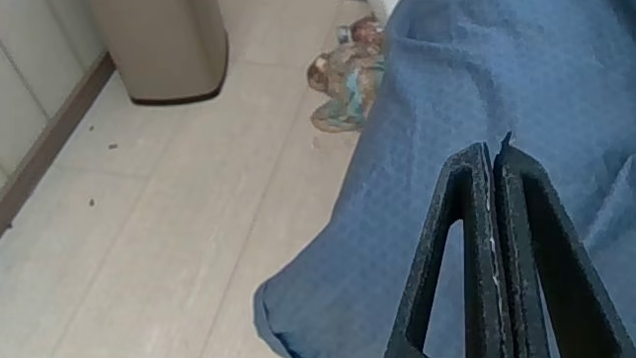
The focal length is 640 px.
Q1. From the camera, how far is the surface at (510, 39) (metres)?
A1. approximately 0.353 m

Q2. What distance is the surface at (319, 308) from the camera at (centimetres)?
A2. approximately 38.1 cm

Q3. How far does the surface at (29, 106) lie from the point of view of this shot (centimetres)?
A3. approximately 127.6 cm

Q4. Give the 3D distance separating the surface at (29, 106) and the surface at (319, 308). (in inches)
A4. approximately 41.5 in

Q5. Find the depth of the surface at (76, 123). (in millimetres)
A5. approximately 1398 mm

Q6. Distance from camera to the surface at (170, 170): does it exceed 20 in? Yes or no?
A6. yes

